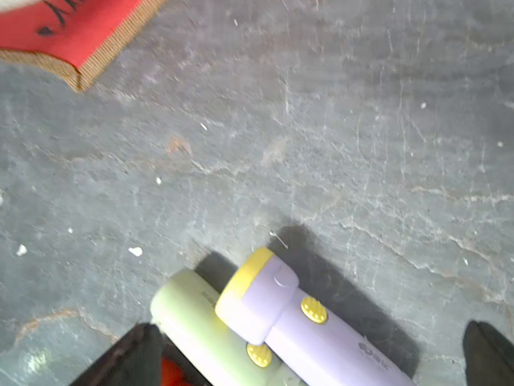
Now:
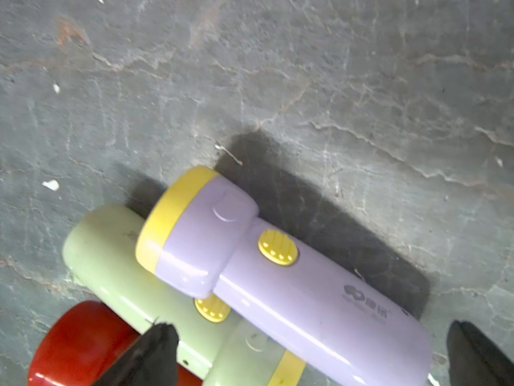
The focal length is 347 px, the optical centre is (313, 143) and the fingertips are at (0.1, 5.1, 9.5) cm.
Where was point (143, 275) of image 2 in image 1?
[212, 325]
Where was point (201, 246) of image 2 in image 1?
[263, 304]
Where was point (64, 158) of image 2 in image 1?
[151, 231]
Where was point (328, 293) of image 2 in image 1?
[347, 346]
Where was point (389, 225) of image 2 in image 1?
[391, 302]
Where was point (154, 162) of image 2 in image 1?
[222, 240]
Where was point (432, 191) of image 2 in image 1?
[421, 278]
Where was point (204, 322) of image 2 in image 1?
[253, 366]
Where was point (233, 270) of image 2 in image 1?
[282, 324]
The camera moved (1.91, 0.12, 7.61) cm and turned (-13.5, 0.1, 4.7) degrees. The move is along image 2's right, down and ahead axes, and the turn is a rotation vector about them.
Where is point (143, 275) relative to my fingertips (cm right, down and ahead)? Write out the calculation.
Same point in image 1: (212, 325)
Lens distortion: small
With the camera's turn undone = (212, 325) rotated by (13.5, -0.1, -4.7) degrees = (231, 238)
Parallax in x = 231 - 143 = 88 px
Pixels from centre = 231 - 313 = -82 px
Depth = (focal length * move right - pixels from centre * move ahead) / parallax = (347 * 1.91 - (-82) * 7.61) / 88 = (662.77 - (-624.02)) / 88 = 1286.79 / 88 = 14.6 cm
Right of the camera ≈ -7.2 cm
Down from the camera ≈ 5.2 cm
From the fingertips = (right, down, depth) - fingertips = (-7.2, 5.2, 14.6) - (0.1, 5.1, 9.5) = (-7.3, 0.1, 5.1) cm
Between the fingers? no
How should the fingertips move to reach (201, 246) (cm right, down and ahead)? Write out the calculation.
Same point in image 1: (263, 304)
Lens distortion: small
With the camera's turn undone = (263, 304) rotated by (13.5, -0.1, -4.7) degrees = (275, 216)
Parallax in x = 275 - 201 = 74 px
Pixels from centre = 275 - 313 = -38 px
Depth = (focal length * move right - pixels from centre * move ahead) / parallax = (347 * 1.91 - (-38) * 7.61) / 74 = (662.77 - (-289.18)) / 74 = 951.95 / 74 = 12.9 cm
Right of the camera ≈ -4.2 cm
Down from the camera ≈ 3.6 cm
From the fingertips = (right, down, depth) - fingertips = (-4.2, 3.6, 12.9) - (0.1, 5.1, 9.5) = (-4.3, -1.5, 3.4) cm
Between the fingers? no
